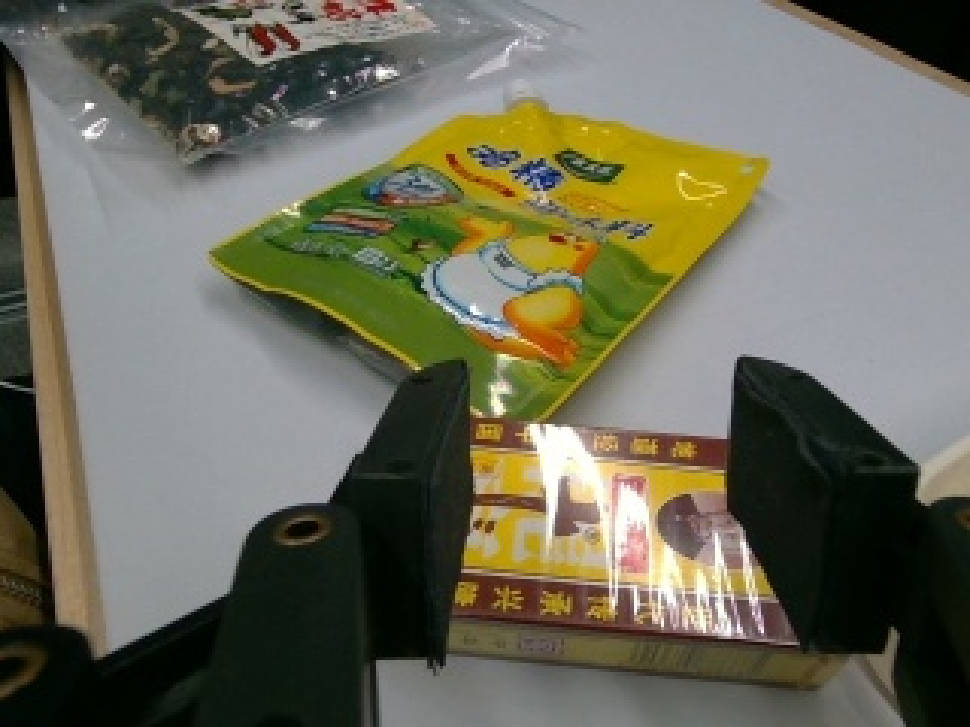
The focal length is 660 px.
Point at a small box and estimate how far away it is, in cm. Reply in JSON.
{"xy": [610, 583], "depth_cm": 15.5}
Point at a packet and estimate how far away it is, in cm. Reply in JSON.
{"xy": [495, 252], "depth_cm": 24.0}
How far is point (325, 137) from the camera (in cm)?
33.7
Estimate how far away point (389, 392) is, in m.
0.223
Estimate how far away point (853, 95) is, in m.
0.409
